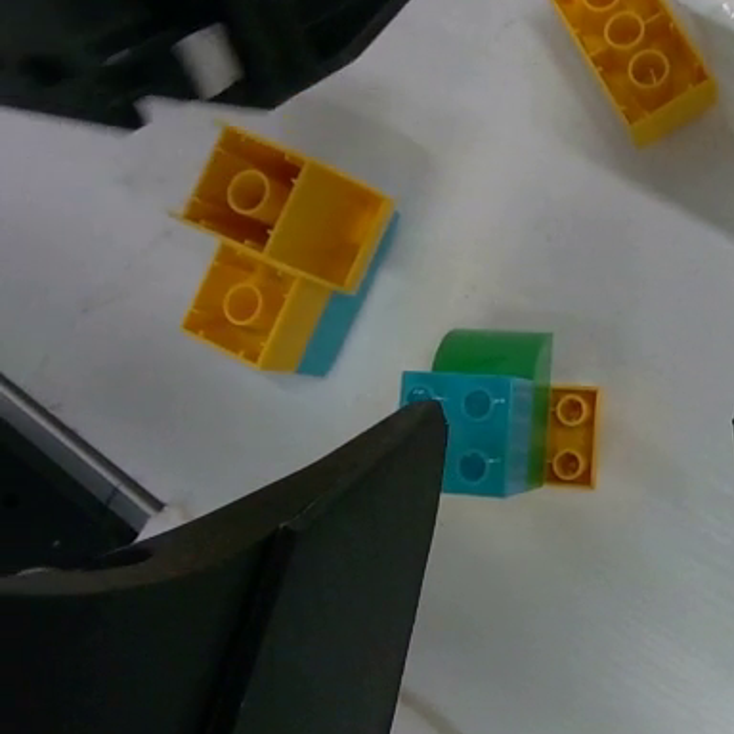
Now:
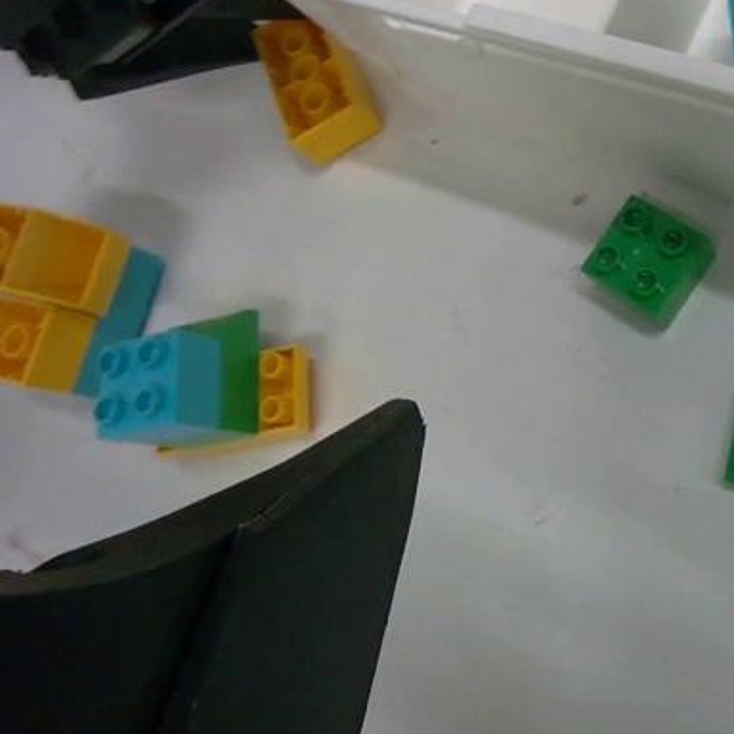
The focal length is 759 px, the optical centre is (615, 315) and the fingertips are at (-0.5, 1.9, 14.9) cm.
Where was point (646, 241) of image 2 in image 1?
out of view
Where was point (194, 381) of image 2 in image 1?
[516, 441]
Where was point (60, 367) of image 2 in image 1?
[292, 345]
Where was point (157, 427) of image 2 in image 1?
[479, 498]
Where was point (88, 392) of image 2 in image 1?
[312, 371]
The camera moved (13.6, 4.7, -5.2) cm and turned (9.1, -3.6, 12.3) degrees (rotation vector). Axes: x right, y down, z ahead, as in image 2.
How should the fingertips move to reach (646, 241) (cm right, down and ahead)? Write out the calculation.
In image 1: out of view, so can't triangulate
Depth by eye ≈ 24.7 cm
Right of the camera = (x - centre x) · depth / focal length = (646 - 615) · 24.7 / 759 = 1.0 cm
Down from the camera = (y - centre y) · depth / focal length = (241 - 315) · 24.7 / 759 = -2.4 cm
From the fingertips = (right, down, depth) - fingertips = (1.0, -2.4, 24.7) - (-0.5, 1.9, 14.9) = (1.5, -4.3, 9.8) cm
Between the fingers? no
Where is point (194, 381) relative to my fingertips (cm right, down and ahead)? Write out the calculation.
In image 1: (516, 441)
Lens distortion: small
Corrected for the turn = (516, 441) rotated by (-9.1, 3.6, -12.3) degrees = (604, 581)
Parallax in x = 604 - 194 = 410 px
Pixels from centre = 604 - 615 = -11 px
Depth = (focal length · move right - pixels from centre · move ahead) / parallax = (759 · 13.6 - (-11) · (-5.2)) / 410 = (10322.4 - 57.2) / 410 = 10265.2 / 410 = 25.0 cm
Right of the camera ≈ -14.1 cm
Down from the camera ≈ 2.2 cm
From the fingertips = (right, down, depth) - fingertips = (-14.1, 2.2, 25.0) - (-0.5, 1.9, 14.9) = (-13.6, 0.3, 10.1) cm
Between the fingers? no
